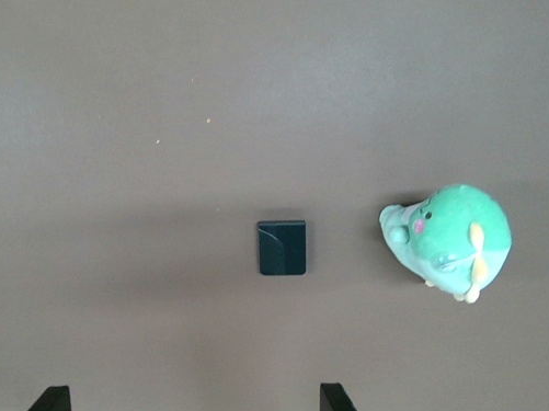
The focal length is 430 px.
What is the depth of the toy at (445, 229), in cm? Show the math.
Physical span ~ 11.3 cm
Edge pixels: (416, 204), (497, 273)
Span in pixels = sqrt((497 - 416)**2 + (273 - 204)**2) = 106 px
Depth = focal length * physical span / span in pixels = 430 * 11.3 / 106 = 45.8 cm
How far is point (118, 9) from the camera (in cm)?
60.8
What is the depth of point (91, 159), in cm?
66.6
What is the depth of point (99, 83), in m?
0.637
